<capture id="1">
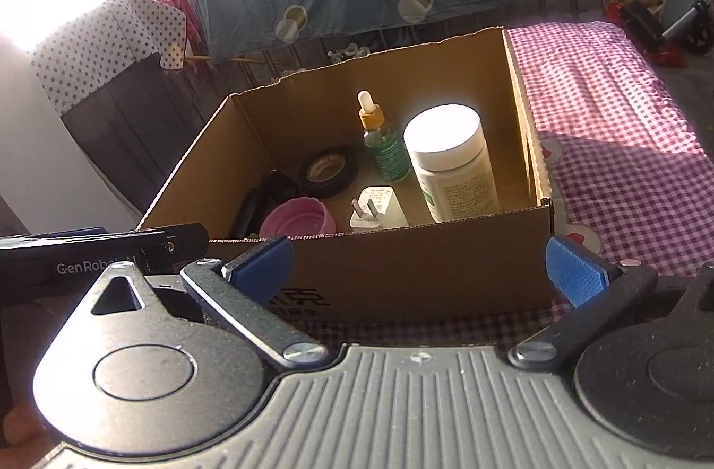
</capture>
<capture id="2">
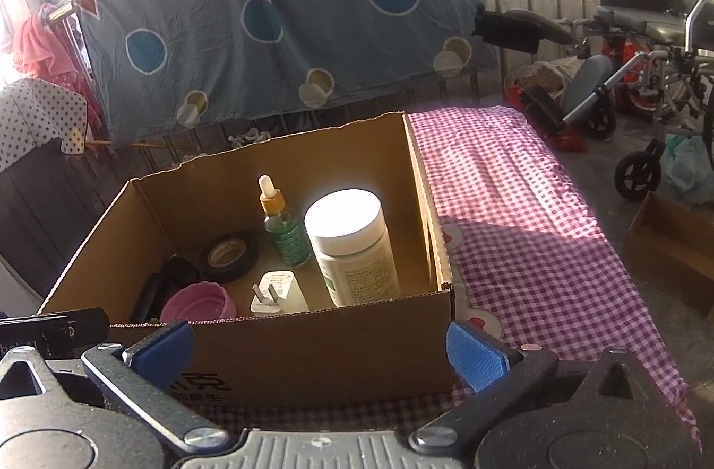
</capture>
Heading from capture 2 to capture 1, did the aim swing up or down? Down
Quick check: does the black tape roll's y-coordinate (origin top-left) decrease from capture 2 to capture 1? Yes
